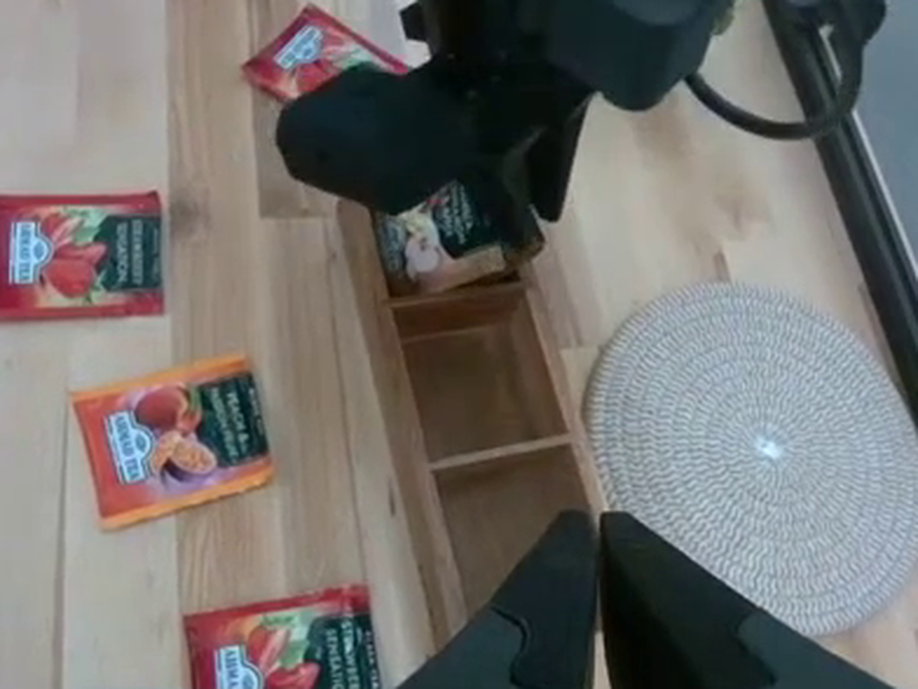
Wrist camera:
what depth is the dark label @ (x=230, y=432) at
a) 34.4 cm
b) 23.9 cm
a
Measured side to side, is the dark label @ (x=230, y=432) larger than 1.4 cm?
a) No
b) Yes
b
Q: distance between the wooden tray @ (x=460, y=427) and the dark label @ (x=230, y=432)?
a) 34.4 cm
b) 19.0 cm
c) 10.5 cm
c
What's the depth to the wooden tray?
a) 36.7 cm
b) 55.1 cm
a
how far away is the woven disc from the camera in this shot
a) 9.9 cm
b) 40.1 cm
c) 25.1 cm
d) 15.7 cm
b
